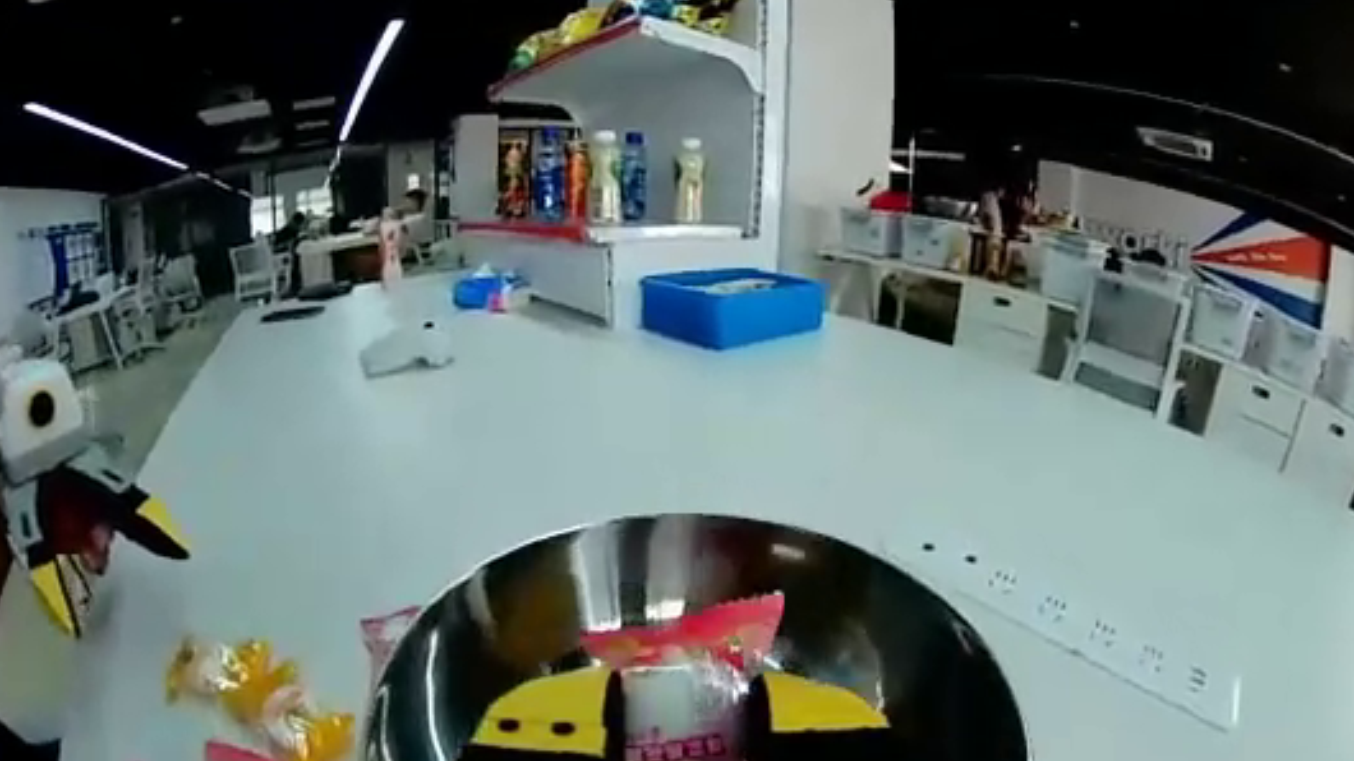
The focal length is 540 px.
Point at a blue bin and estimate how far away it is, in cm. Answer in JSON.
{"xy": [675, 302], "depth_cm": 81.9}
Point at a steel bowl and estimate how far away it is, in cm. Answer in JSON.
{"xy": [869, 629], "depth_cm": 18.7}
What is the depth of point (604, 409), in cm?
57.0
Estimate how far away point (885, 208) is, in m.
2.392
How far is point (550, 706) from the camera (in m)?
0.086
